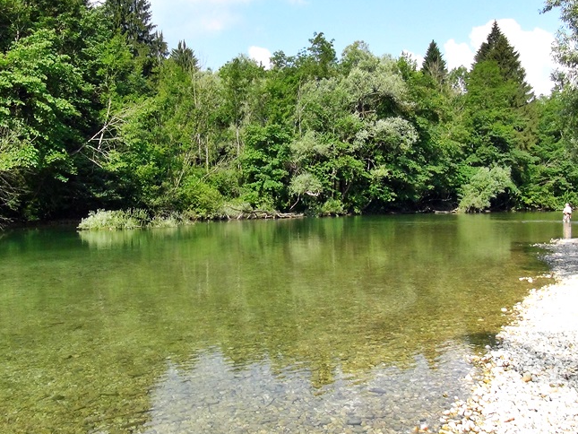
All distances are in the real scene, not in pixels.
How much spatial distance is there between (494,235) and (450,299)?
53.5ft

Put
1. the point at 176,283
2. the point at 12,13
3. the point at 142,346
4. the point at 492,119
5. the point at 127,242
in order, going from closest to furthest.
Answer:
1. the point at 142,346
2. the point at 176,283
3. the point at 127,242
4. the point at 12,13
5. the point at 492,119

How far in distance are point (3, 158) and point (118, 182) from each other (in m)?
8.60

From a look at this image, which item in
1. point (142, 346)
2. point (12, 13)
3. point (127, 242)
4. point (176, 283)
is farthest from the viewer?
point (12, 13)

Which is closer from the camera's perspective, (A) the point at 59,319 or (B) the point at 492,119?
(A) the point at 59,319

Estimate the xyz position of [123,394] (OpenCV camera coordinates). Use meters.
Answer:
(-1.88, 2.01, 6.01)

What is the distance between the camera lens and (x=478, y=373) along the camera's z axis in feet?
21.1

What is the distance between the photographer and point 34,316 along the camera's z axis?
9.66 m

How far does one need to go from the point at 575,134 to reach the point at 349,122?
102ft

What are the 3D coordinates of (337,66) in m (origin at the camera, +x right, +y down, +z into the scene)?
(4.72, -14.72, 52.27)

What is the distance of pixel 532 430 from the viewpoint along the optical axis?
4676 mm

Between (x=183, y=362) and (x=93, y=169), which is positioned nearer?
(x=183, y=362)

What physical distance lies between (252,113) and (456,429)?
45008 mm

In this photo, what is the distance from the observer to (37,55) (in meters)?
28.4

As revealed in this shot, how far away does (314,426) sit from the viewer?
516cm

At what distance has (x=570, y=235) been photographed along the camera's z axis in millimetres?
25407

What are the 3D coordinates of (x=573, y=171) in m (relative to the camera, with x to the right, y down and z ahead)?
(30.72, -4.92, 58.77)

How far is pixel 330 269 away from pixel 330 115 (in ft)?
108

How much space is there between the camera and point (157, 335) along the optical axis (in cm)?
844

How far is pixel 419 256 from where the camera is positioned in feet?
58.9

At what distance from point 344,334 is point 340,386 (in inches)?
89.1

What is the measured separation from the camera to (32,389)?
6104 millimetres

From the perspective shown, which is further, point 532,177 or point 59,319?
point 532,177
